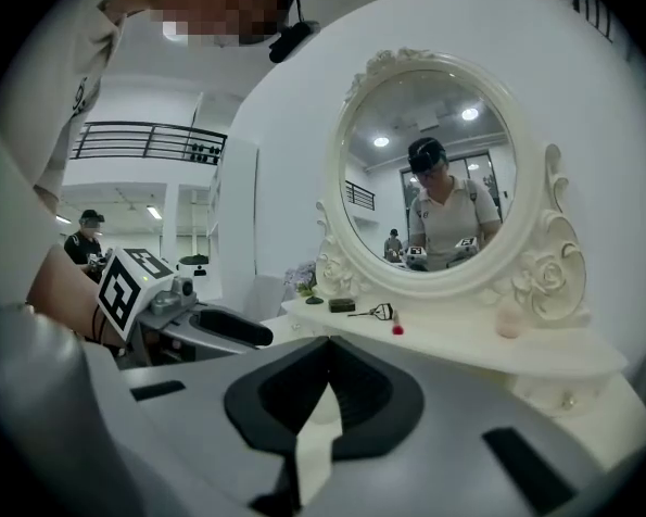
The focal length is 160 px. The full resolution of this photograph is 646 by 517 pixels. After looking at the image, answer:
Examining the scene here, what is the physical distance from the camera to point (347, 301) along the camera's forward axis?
0.421m

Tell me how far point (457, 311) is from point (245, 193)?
1.277m

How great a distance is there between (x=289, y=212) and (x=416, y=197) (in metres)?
0.565

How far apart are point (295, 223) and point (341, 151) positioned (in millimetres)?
357

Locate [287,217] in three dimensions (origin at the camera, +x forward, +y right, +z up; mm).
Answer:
(773, -174, 197)

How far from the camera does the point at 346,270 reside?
1.504 feet

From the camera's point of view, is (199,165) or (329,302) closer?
(329,302)

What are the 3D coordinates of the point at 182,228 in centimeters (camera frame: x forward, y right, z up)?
(307.9, -319.9, 68.1)

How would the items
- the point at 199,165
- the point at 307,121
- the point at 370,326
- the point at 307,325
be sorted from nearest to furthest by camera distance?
1. the point at 370,326
2. the point at 307,325
3. the point at 307,121
4. the point at 199,165

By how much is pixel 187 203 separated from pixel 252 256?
355.7cm

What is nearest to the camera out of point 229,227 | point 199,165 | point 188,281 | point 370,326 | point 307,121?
point 188,281

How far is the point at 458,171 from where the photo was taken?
0.880 ft

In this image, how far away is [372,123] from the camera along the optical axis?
0.400 m

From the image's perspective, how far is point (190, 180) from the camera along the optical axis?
91.32 inches

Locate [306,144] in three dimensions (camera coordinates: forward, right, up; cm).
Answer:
(63.0, -7.3, 49.4)

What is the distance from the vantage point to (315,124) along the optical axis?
0.578 metres

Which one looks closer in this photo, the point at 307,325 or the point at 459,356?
the point at 459,356

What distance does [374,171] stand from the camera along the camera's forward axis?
41.8cm

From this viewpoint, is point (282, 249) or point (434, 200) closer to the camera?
point (434, 200)

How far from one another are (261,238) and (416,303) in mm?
966

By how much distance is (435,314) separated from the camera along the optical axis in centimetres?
28.5

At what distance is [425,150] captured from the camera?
313 millimetres

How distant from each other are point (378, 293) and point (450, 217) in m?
0.240
